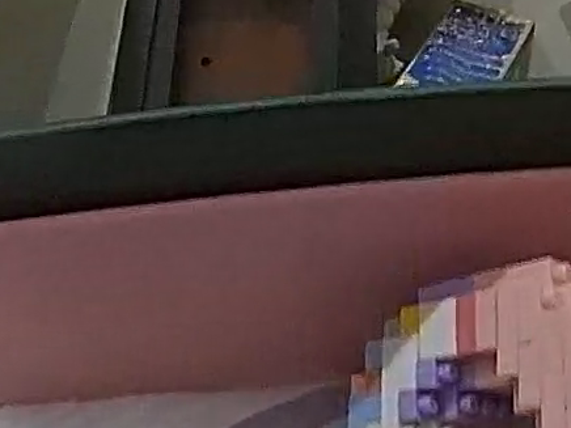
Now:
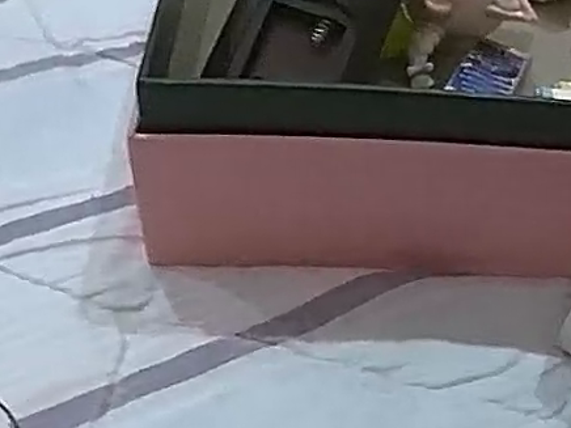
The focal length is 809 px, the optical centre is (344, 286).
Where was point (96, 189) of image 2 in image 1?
out of view
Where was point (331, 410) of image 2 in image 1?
out of view
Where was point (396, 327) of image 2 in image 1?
out of view
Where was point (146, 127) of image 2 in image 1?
out of view
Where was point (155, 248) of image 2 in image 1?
out of view
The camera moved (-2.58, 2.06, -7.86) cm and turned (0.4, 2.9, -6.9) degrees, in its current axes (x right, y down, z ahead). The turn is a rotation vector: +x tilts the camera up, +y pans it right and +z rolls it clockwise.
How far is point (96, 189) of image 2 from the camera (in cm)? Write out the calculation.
In image 1: out of view, so can't triangulate
Estimated depth ≈ 22.1 cm
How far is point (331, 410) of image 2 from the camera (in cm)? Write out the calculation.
In image 1: out of view, so can't triangulate
Estimated depth ≈ 18.6 cm
